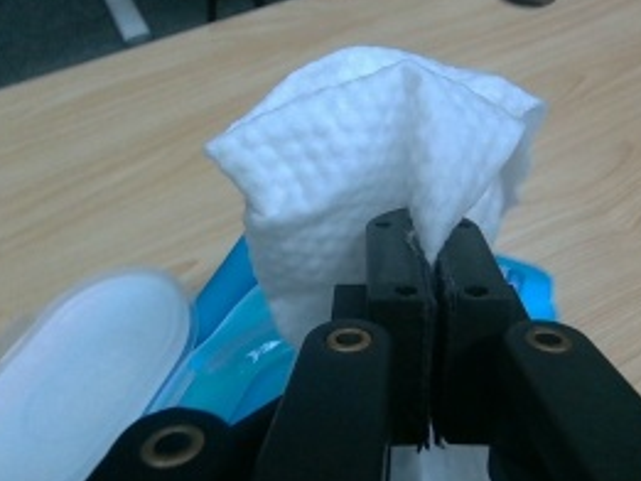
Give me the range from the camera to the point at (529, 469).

0.065m

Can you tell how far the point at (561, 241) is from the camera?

0.263m

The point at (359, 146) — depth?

0.102m

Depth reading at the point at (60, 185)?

0.311m

